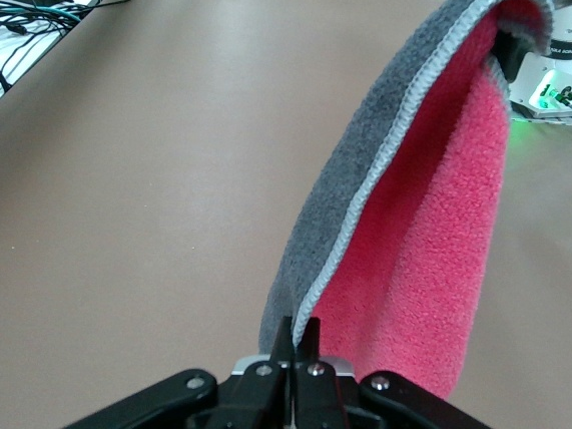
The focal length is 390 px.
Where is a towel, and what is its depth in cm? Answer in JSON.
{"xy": [386, 254], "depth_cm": 17.9}
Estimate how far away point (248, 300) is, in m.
0.43
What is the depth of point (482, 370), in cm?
40.5
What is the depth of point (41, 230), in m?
0.46
